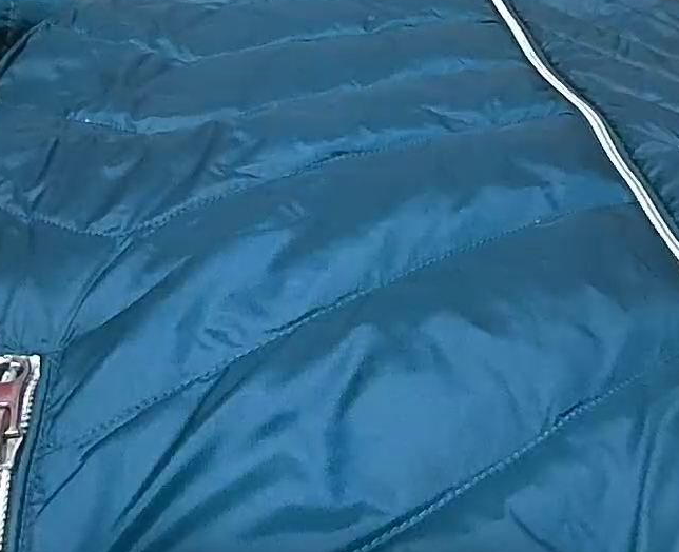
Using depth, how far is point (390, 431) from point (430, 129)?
10.2cm
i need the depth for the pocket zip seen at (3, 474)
10.1cm
